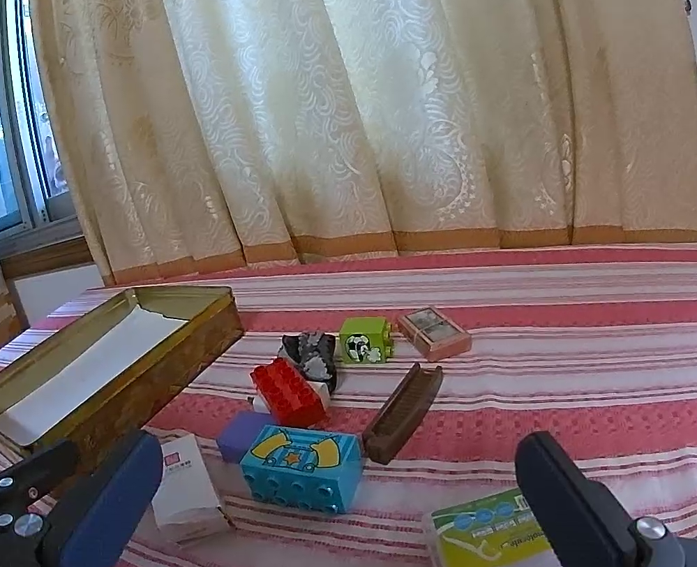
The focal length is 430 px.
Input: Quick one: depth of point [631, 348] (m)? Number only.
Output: 0.317
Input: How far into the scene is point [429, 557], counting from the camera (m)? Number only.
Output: 0.185
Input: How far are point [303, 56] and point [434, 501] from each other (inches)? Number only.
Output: 21.1
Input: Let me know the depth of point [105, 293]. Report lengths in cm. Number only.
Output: 73.1
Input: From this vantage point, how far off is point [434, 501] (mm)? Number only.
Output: 220
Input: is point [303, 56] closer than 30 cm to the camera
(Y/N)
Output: N
